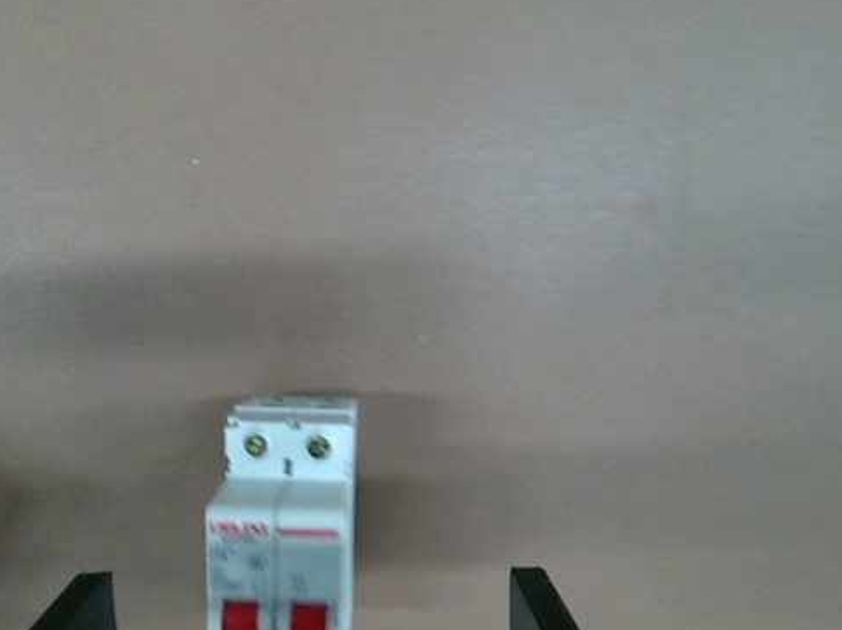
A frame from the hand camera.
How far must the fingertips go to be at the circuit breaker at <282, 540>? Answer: 0.6 in.
